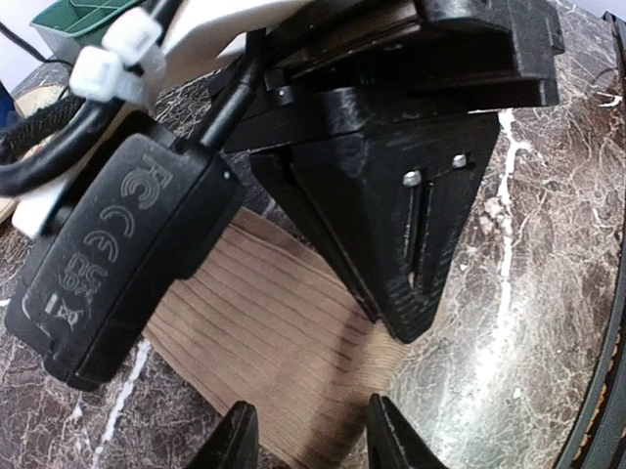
depth to the surface at (x=471, y=255): 16.2 centimeters
depth reading for the surface at (x=412, y=382): 13.8 centimeters
depth of the surface at (x=361, y=85): 5.9 centimeters
the surface at (x=348, y=355) range from camera: 13.7 centimeters
Distance (the surface at (x=361, y=85), the surface at (x=471, y=255)): 13.5 centimeters
